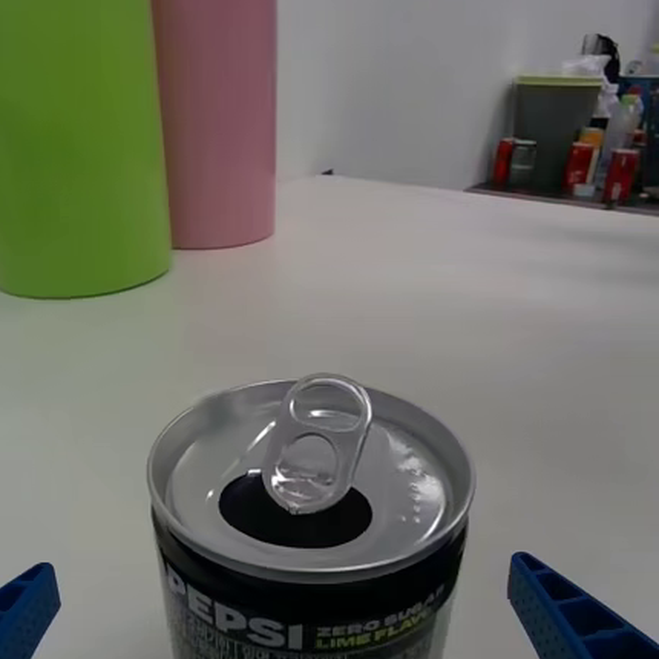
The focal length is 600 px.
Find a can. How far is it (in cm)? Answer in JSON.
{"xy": [310, 575], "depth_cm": 7.9}
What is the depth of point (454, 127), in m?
1.24
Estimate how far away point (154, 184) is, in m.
0.46
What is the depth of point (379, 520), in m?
0.09
